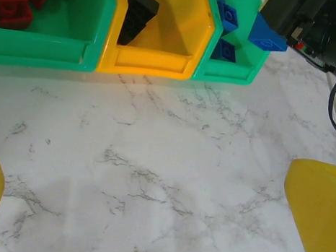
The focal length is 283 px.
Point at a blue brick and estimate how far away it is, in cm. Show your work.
Position in the image: (266, 33)
Edge pixels: (253, 24), (278, 51)
Size in pixels = √((278 - 253)² + (51 - 24)²) = 37 px
Actual size ≈ 4.0 cm
Distance = focal length · actual size / size in pixels = 283 · 4.0 / 37 = 30.6 cm
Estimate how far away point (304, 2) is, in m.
0.260
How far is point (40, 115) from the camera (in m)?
0.248
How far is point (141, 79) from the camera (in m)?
0.326
